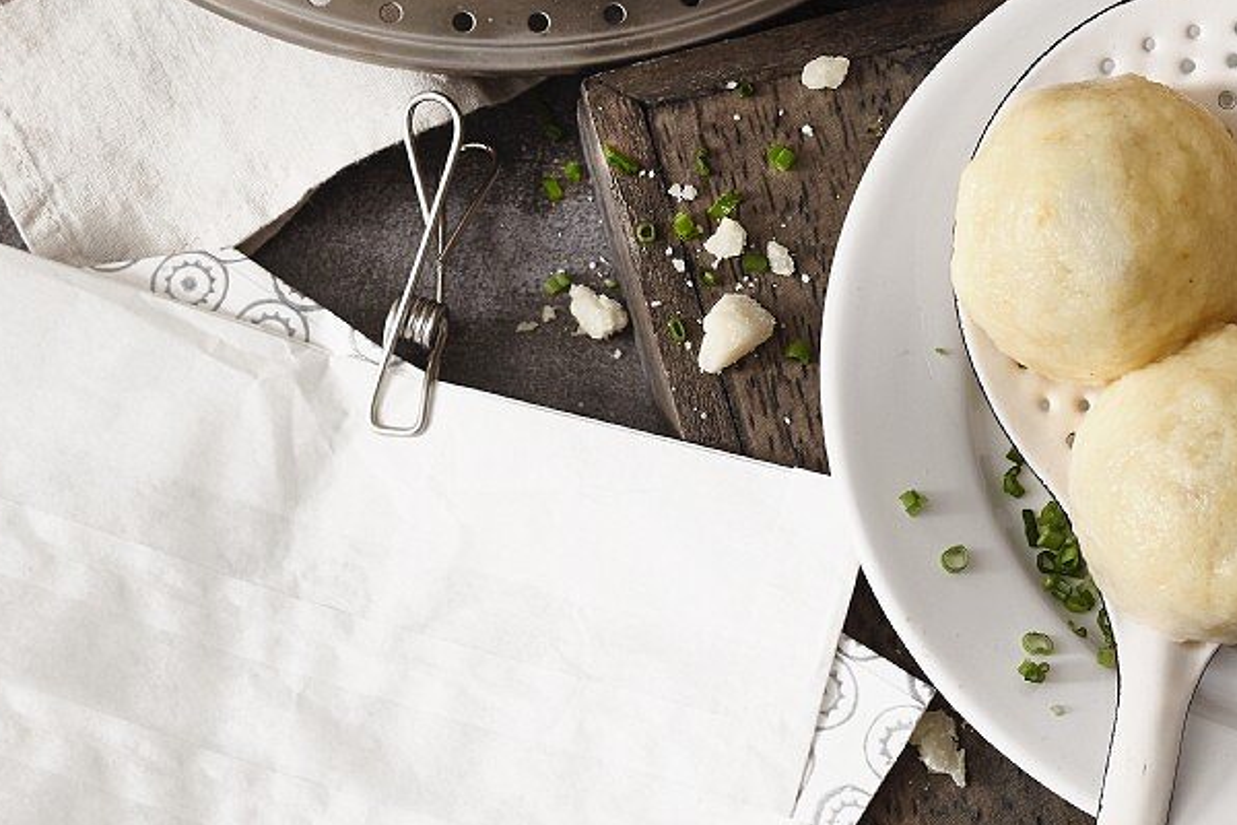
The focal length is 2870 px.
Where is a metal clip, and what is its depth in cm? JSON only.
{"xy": [429, 258], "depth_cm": 57.9}
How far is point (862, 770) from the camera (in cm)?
55.1
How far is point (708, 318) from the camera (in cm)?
55.6
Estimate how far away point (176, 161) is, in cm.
57.5
